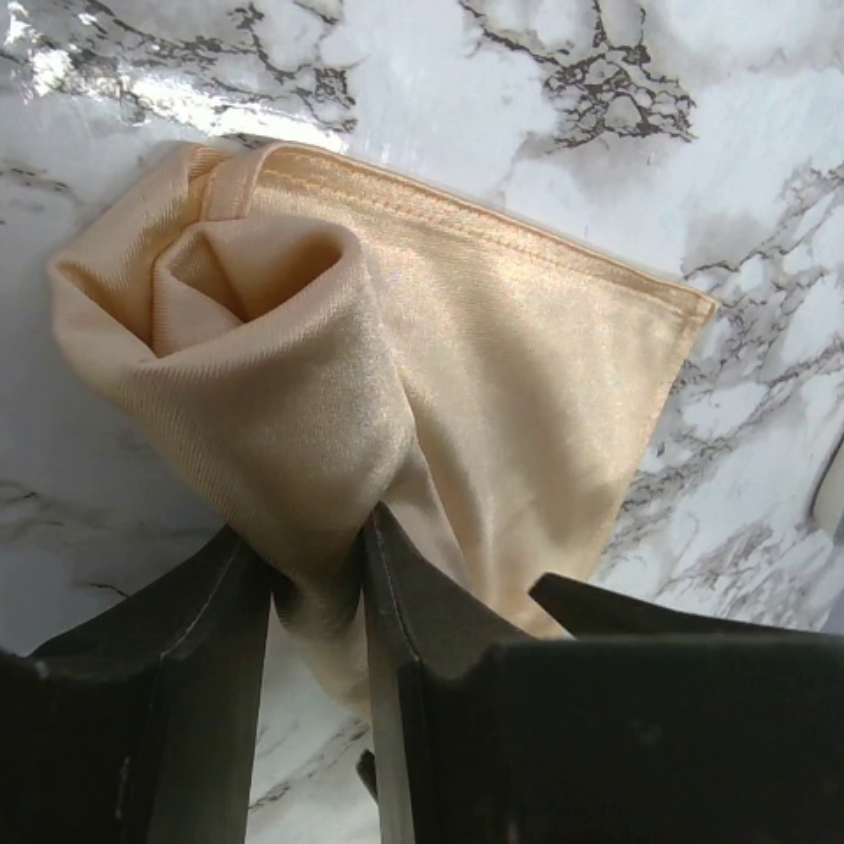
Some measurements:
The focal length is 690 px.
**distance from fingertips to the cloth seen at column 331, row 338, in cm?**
4.9 cm, roughly.

